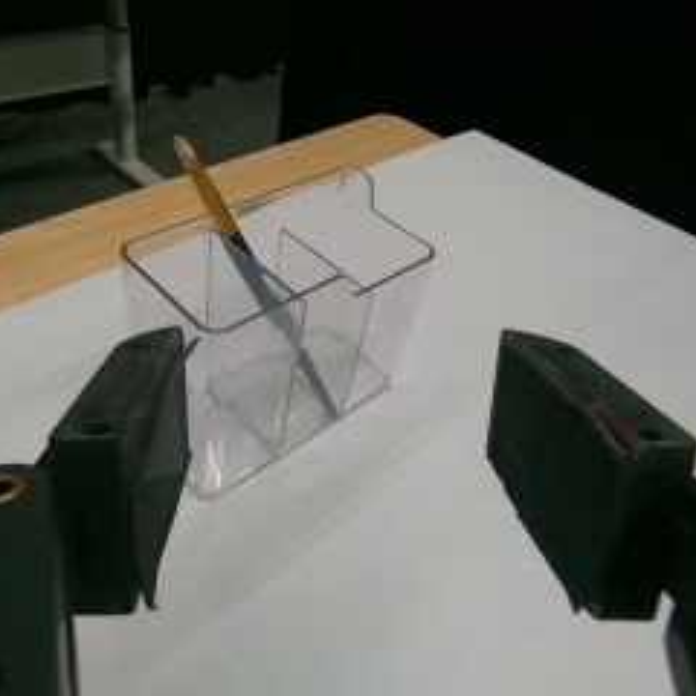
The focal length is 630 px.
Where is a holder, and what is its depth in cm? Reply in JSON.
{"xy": [294, 314], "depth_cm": 22.9}
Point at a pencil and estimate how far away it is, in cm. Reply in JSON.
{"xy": [207, 192], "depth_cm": 25.0}
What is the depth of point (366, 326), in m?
0.28
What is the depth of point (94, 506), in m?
0.07
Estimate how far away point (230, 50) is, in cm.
228.8
